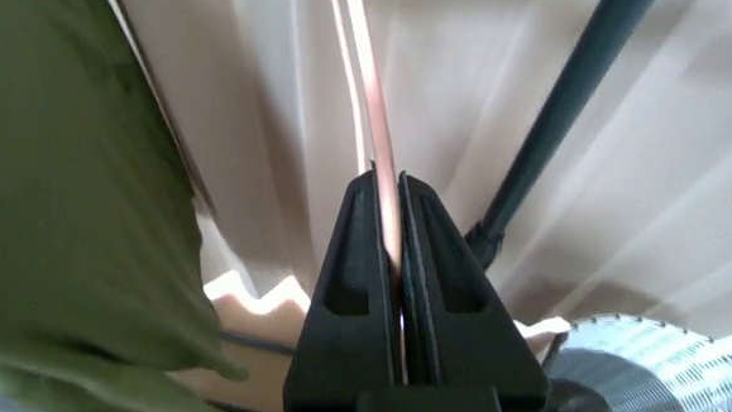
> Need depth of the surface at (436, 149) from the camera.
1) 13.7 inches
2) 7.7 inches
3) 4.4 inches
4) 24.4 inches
4
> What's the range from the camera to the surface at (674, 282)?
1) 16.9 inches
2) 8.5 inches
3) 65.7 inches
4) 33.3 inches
4
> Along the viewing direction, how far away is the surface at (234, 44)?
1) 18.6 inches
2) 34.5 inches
1
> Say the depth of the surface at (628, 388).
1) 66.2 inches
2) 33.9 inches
2
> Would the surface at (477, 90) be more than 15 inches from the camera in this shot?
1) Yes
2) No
1
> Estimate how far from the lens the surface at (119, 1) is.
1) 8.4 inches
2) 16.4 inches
2
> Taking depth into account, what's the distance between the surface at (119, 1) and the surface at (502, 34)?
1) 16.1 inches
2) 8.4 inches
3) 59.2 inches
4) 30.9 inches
1
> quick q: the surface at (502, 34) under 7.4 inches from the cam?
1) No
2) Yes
1
